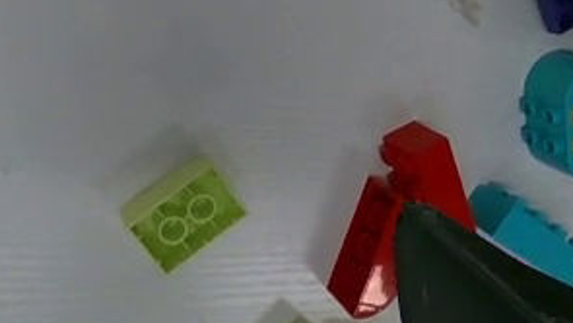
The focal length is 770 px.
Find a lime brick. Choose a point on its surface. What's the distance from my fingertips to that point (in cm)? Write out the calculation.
Where the fingertips would meet: at (167, 217), depth ≈ 14.9 cm
Lime brick: at (185, 215), depth ≈ 34.0 cm
Ahead = object depth - fingertip depth = 34.0 - 14.9 = 19.1 cm
Right of the fingertips ≈ 0.0 cm
Down from the fingertips ≈ 2.0 cm
Total distance = √(ahead² + right² + down²) = √(19.1² + 0.0² + 2.0²) = 19.2 cm
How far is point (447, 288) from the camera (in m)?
0.111
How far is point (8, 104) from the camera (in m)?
0.326
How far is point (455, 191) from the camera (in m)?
0.359
